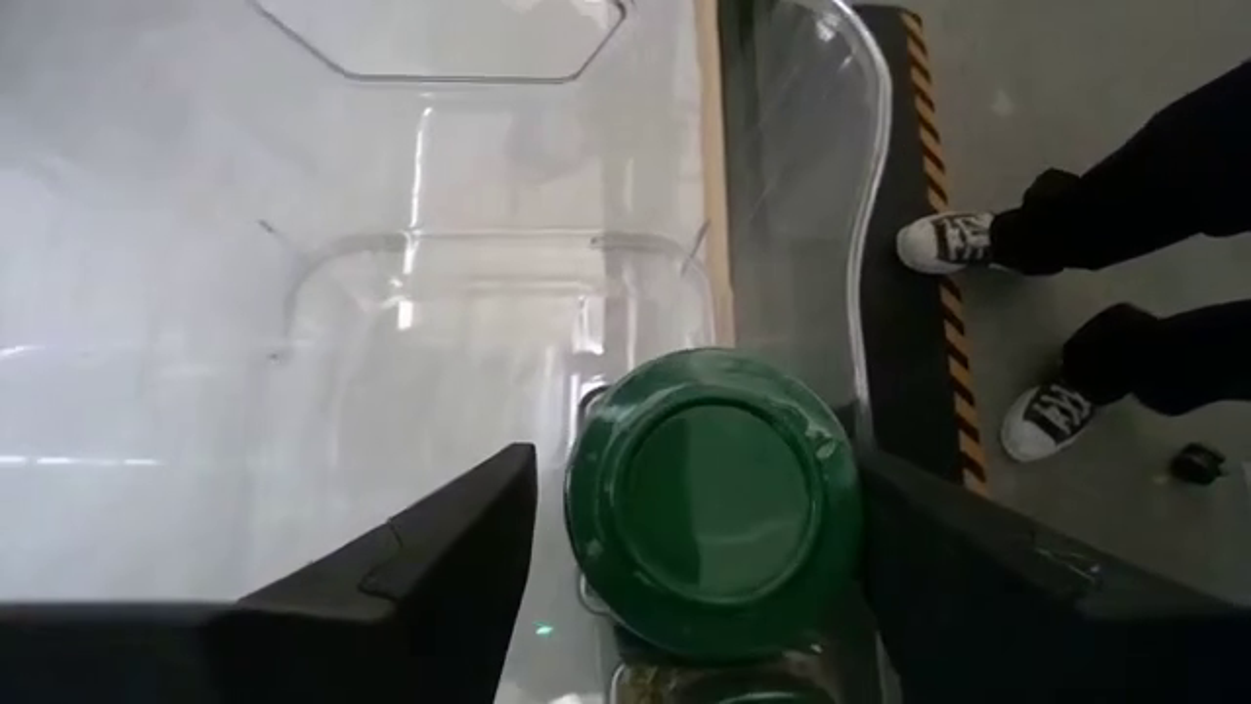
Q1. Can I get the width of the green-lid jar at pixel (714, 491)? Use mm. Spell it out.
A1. Forty-four millimetres.

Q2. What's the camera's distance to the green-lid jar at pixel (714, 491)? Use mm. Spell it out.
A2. Ninety-one millimetres.

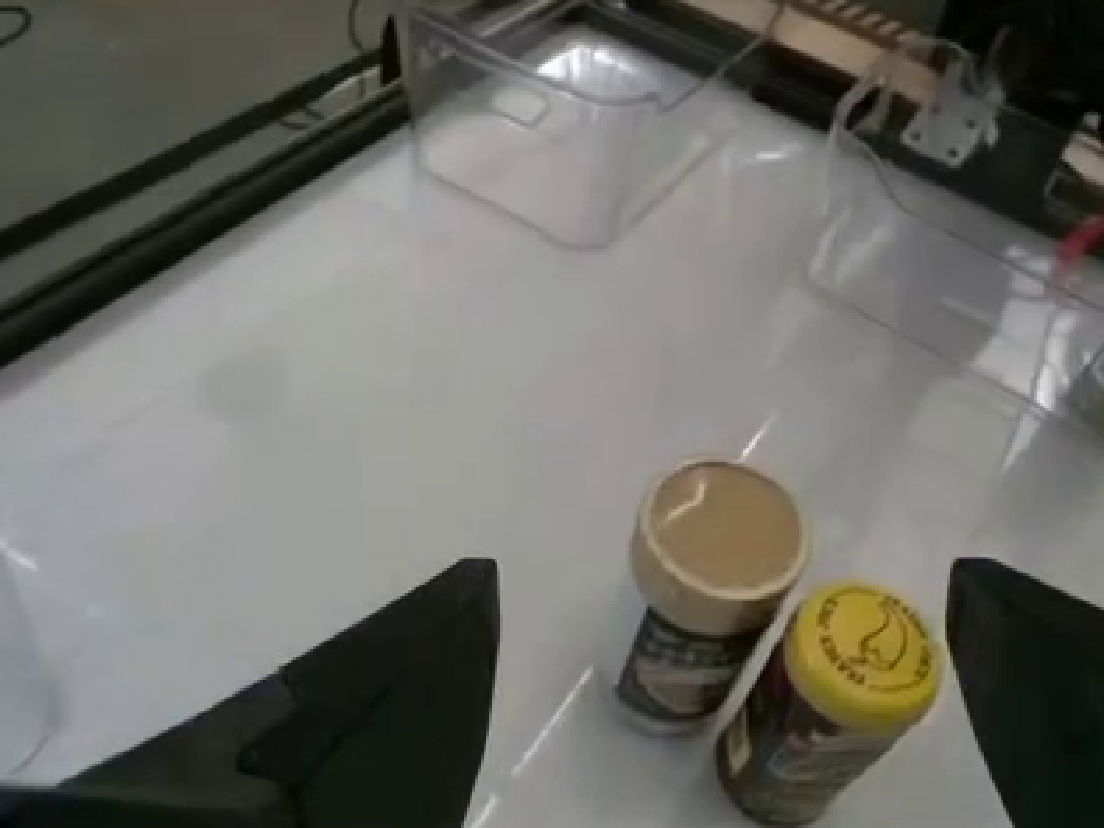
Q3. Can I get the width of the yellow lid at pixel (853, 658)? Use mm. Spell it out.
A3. Forty-seven millimetres.

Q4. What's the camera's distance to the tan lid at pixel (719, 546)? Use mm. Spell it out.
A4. Two hundred ninety-five millimetres.

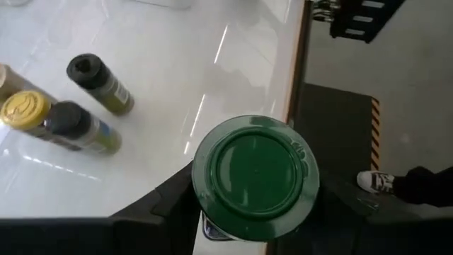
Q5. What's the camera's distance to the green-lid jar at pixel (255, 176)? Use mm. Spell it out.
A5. Eighty millimetres.

